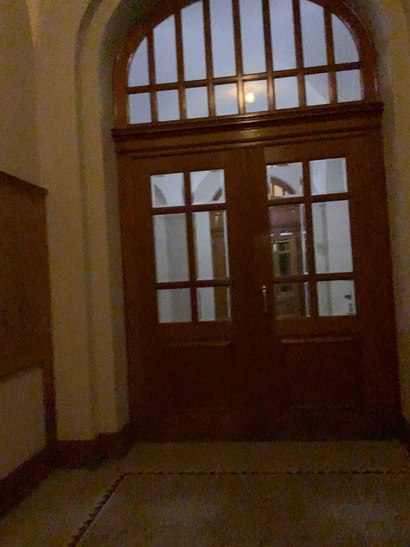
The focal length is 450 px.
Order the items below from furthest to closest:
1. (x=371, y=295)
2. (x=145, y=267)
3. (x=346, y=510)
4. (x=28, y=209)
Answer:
1. (x=145, y=267)
2. (x=371, y=295)
3. (x=28, y=209)
4. (x=346, y=510)

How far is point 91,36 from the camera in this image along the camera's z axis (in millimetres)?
3840

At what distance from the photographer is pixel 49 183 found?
12.3 feet

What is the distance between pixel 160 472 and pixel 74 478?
64 cm

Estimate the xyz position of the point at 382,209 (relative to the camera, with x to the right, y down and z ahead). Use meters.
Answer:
(1.52, -0.50, 3.87)

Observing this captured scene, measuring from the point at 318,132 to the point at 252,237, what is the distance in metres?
1.08

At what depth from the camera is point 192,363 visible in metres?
4.10

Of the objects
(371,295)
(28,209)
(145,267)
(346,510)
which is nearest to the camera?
(346,510)

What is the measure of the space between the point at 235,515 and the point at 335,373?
164 centimetres

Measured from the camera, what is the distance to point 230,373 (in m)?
4.05

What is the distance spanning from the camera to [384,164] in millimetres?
3857

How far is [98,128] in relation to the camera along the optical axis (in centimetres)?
400

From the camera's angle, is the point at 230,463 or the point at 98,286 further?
the point at 98,286

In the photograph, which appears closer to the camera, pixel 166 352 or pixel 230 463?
pixel 230 463

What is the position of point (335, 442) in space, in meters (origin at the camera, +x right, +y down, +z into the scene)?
(1.11, 1.48, 3.85)

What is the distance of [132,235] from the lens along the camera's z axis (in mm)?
4172

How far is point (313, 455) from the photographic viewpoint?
3615 mm

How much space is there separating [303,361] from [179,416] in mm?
1216

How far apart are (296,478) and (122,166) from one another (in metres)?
2.96

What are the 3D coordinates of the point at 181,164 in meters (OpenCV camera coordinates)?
(-0.21, -0.94, 4.14)

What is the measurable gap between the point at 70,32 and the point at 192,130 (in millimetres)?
1271

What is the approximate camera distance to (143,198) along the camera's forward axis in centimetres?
419

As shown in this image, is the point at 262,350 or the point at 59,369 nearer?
the point at 59,369
